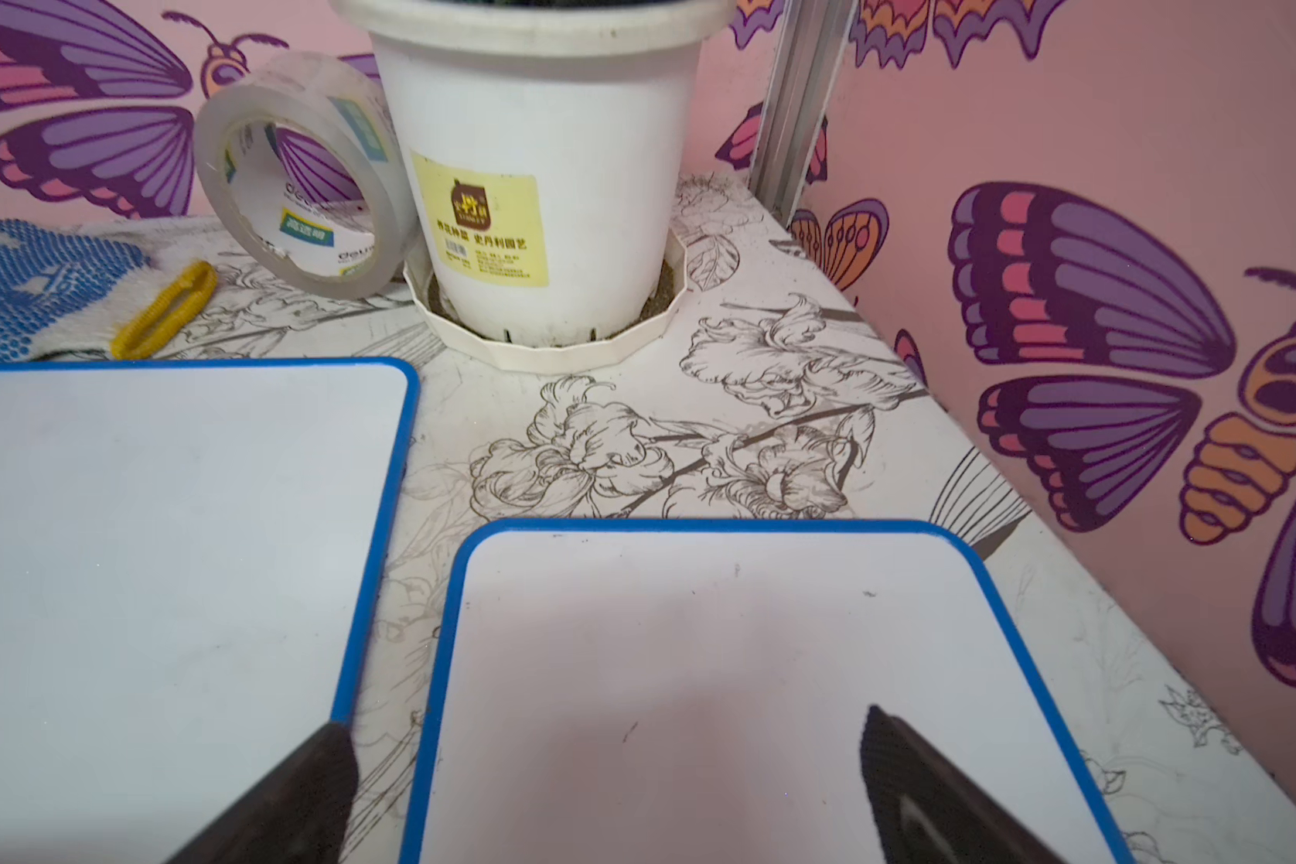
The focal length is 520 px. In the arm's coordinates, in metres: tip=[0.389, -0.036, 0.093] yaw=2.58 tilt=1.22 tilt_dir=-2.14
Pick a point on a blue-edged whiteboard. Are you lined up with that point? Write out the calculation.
Blue-edged whiteboard: pixel (135, 524)
Going straight down, the gripper lands at: (607, 839)
Offset right in the picture ≈ -0.192 m
Offset up in the picture ≈ 0.095 m
Picture right, in the arm's axes = (cos(yaw), sin(yaw)) = (cos(2.58), sin(2.58)) = (-0.846, 0.533)
Picture up, in the arm's axes = (-sin(yaw), cos(yaw)) = (-0.533, -0.846)
Move = offset right × picture right + offset up × picture up = -0.192 × (-0.846, 0.533) + 0.095 × (-0.533, -0.846) = (0.112, -0.183) m
Goal = tip + move = (0.389, -0.036) + (0.112, -0.183) = (0.501, -0.219) m
Length of the move = √(0.112² + (-0.183)²) = 0.215 m
Lined up (within 0.02 m)? 0.215 ≥ 0.02, so no
